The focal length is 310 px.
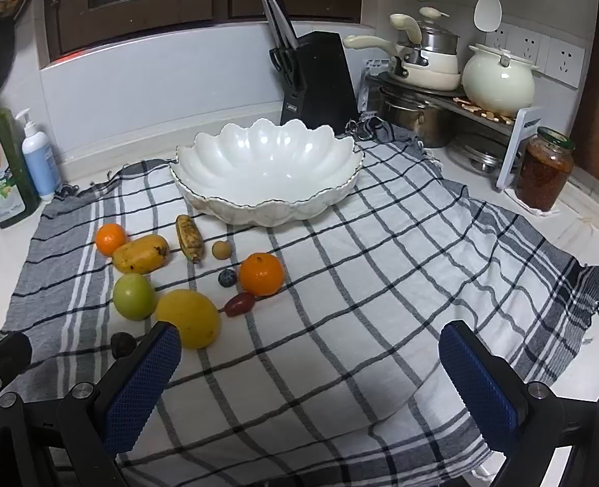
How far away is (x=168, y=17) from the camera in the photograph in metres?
0.467

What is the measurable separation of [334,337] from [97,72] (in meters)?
0.616

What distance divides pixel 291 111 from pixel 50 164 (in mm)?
510

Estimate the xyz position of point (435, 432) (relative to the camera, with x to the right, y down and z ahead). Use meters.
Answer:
(0.118, 0.169, 0.223)

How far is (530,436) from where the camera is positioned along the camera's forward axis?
0.046m

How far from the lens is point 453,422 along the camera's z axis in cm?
22.2

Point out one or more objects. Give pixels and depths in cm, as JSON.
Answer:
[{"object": "checked cloth", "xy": [382, 289], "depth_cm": 34.0}, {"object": "empty white bowl", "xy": [267, 171], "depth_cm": 52.6}]

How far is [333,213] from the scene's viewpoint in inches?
17.54

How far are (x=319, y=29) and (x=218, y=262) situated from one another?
59.1cm

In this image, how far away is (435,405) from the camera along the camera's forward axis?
0.234 meters

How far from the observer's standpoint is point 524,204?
475 millimetres

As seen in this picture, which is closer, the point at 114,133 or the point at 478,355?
the point at 478,355

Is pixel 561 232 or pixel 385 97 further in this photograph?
pixel 385 97

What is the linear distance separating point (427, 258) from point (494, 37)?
59.0cm

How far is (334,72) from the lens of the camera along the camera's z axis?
56.6 centimetres

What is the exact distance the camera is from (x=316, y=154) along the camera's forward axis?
531 mm

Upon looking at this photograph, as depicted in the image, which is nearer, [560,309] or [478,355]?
[478,355]

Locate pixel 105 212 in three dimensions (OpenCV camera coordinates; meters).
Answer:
(-0.320, -0.048, 0.445)
